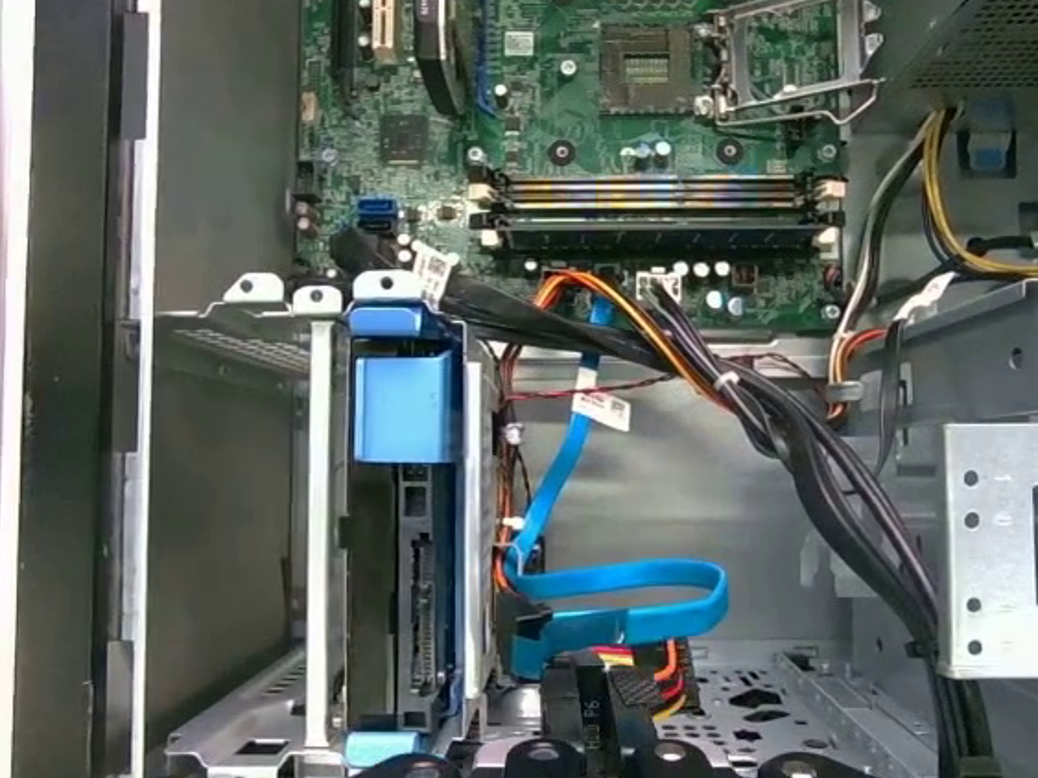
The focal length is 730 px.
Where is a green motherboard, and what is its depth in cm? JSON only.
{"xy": [585, 72], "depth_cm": 32.9}
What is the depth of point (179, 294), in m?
0.207
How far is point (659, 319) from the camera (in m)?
0.275
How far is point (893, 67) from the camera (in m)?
0.290
